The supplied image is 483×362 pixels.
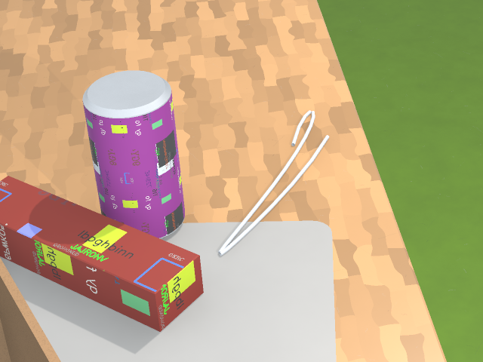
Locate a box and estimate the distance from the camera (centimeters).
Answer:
(96, 255), 78.6 centimeters

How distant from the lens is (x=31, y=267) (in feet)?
2.72

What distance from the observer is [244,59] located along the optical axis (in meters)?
1.09

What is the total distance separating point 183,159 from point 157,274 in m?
0.20

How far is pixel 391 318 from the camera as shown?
2.512 feet

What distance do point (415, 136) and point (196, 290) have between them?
1334mm

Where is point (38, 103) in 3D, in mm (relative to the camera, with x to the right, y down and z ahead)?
(-195, -74, 1045)

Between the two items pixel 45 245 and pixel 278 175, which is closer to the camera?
pixel 45 245

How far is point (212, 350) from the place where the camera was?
75.0 centimetres

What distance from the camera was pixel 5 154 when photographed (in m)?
0.97

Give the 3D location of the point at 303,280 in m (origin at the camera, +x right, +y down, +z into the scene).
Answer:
(0.045, 0.073, 0.805)

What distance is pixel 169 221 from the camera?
848 millimetres

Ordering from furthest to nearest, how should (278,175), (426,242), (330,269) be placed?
(426,242) > (278,175) > (330,269)

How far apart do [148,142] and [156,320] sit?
131 millimetres

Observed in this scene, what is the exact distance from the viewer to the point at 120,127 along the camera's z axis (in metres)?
0.79

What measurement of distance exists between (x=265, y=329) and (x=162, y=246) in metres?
0.10

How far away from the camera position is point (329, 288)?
0.80 metres

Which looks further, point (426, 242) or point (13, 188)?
point (426, 242)
